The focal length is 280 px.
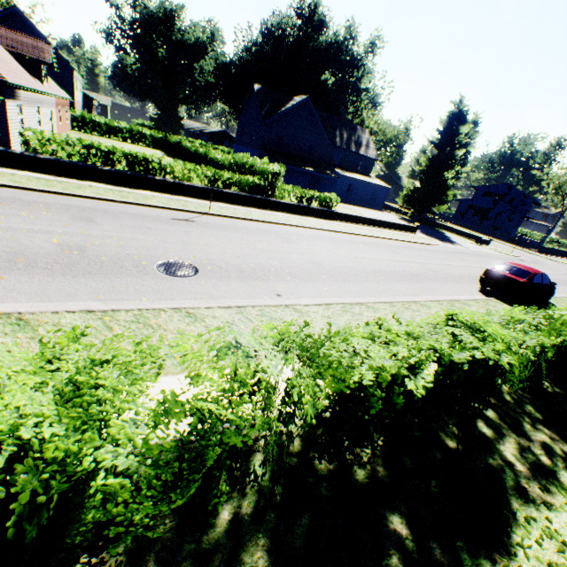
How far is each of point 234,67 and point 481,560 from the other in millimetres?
65414

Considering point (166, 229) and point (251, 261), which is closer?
point (251, 261)

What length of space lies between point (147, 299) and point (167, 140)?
4369 centimetres

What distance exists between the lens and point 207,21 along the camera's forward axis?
56.8 m

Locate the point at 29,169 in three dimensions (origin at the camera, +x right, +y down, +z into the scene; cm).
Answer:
(-1179, -529, 1317)

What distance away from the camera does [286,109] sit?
117 feet

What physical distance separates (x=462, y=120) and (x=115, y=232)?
43.6 metres

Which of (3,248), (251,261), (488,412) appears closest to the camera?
(488,412)

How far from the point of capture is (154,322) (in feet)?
17.8

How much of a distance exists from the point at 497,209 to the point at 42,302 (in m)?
65.8

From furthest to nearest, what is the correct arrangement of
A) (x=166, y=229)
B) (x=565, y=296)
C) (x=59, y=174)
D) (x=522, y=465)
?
(x=565, y=296) > (x=59, y=174) > (x=166, y=229) > (x=522, y=465)

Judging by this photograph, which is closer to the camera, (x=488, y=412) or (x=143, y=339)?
(x=143, y=339)

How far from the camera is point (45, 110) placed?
22438mm

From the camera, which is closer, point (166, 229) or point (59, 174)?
point (166, 229)

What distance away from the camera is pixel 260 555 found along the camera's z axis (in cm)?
277

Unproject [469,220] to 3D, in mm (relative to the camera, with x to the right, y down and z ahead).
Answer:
(36192, -12352, 55281)

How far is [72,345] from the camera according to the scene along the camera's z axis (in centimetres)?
235

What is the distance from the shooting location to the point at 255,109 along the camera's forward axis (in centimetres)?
3809

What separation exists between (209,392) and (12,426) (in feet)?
3.69

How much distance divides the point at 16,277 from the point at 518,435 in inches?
405

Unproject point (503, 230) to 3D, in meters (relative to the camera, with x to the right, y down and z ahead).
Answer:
(40.43, -9.68, 52.06)

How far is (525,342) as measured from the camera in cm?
506

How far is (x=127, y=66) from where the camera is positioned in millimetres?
62688
